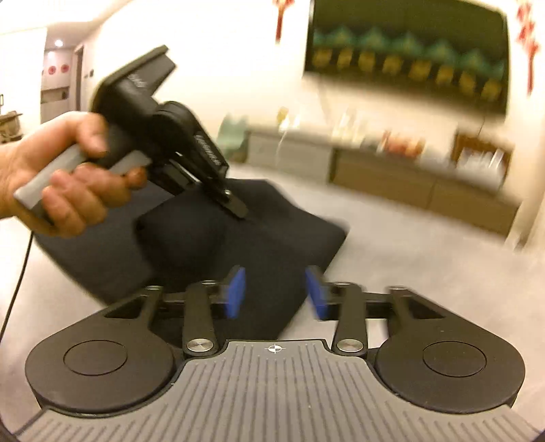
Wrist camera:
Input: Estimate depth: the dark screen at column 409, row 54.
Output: 1.15 m.
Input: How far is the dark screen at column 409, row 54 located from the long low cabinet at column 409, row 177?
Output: 0.78 m.
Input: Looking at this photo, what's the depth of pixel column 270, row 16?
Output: 1.50 m.
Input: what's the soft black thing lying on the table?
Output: a piece of black fabric
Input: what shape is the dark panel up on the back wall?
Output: rectangular
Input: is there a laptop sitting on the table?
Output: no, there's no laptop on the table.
